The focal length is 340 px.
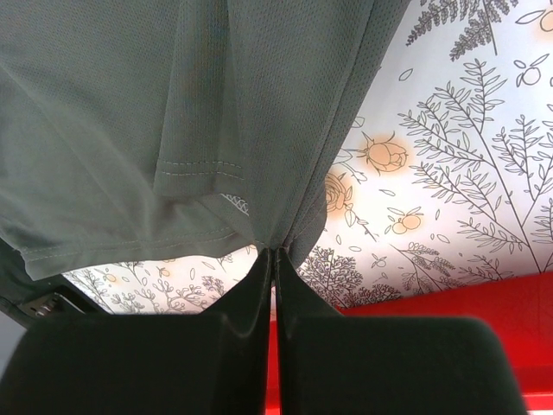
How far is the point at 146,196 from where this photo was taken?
0.658 feet

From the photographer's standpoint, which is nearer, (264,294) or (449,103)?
(264,294)

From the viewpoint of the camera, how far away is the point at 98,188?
0.698 ft

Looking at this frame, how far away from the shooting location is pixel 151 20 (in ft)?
0.483

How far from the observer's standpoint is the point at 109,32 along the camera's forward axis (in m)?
0.153

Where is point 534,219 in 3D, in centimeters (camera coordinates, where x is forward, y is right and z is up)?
(17.4, 13.4, -0.4)

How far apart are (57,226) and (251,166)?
0.587ft

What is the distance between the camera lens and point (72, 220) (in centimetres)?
23.6

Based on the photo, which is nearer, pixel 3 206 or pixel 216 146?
pixel 216 146

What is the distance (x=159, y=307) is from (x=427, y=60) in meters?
0.266

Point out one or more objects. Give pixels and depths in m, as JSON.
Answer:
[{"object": "red tray", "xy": [484, 298], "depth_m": 0.196}]

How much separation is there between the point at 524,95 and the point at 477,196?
0.171ft

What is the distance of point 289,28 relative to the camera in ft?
0.377

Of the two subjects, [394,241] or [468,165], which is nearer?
[468,165]

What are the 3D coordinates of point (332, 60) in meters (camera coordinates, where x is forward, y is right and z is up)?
(0.117, 0.019, 0.052)

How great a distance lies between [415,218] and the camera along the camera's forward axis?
187 millimetres

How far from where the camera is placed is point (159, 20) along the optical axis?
5.77 inches

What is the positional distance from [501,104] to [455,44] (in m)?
0.034
